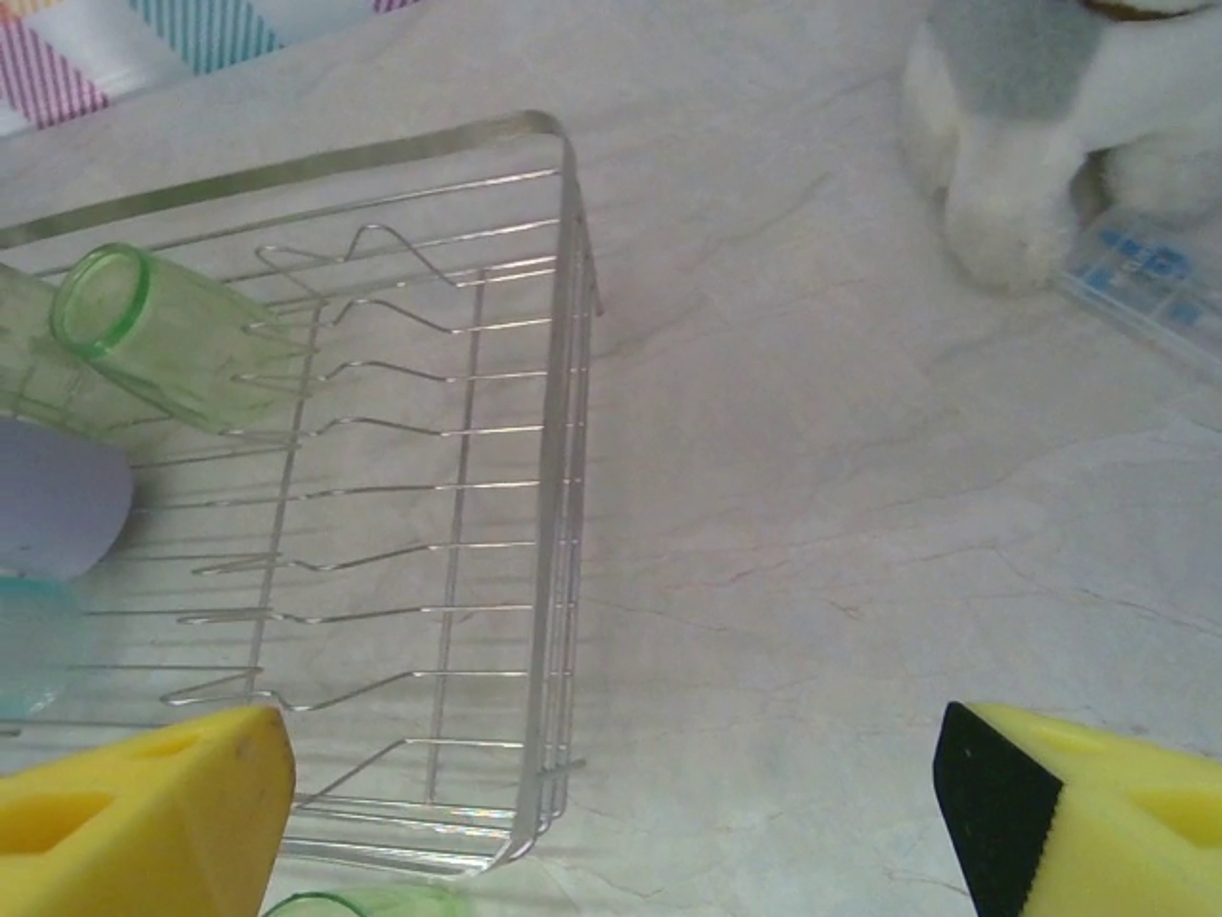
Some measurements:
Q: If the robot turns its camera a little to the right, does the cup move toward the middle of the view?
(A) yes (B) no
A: B
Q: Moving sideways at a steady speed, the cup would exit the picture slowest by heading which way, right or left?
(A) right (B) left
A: A
